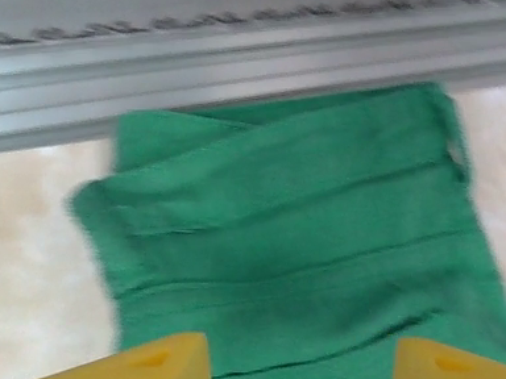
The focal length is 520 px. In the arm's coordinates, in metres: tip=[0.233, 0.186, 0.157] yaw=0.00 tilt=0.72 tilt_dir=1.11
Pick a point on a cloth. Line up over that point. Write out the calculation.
Cloth: pixel (295, 233)
Going straight down, the gripper lands at: (185, 303)
Gap right in the image ≈ 0.050 m
Gap up in the image ≈ 0.031 m
Image right, in the arm's axes = (cos(yaw), sin(yaw)) = (cos(0.00), sin(0.00)) = (1.000, 0.000)
Image up, in the arm's axes = (-sin(yaw), cos(yaw)) = (0.000, 1.000)
Move = gap right * image right + gap up * image up = 0.050 * (1.000, 0.000) + 0.031 * (0.000, 1.000) = (0.050, 0.031) m
Target = tip + move = (0.233, 0.186) + (0.050, 0.031) = (0.283, 0.217) m
Length of the move = sqrt(0.050^2 + 0.031^2) = 0.059 m
Lined up to begin with (within 0.02 m)? 0.059 >= 0.02, so no
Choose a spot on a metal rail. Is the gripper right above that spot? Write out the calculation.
Metal rail: pixel (282, 62)
Going straight down, the gripper lands at: (185, 303)
Gap right in the image ≈ 0.051 m
Gap up in the image ≈ 0.127 m
Image right, in the arm's axes = (cos(yaw), sin(yaw)) = (cos(0.00), sin(0.00)) = (1.000, 0.000)
Image up, in the arm's axes = (-sin(yaw), cos(yaw)) = (0.000, 1.000)
Move = gap right * image right + gap up * image up = 0.051 * (1.000, 0.000) + 0.127 * (0.000, 1.000) = (0.051, 0.127) m
Target = tip + move = (0.233, 0.186) + (0.051, 0.127) = (0.284, 0.313) m
Length of the move = sqrt(0.051^2 + 0.127^2) = 0.137 m
Lined up (within 0.02 m)? 0.137 >= 0.02, so no
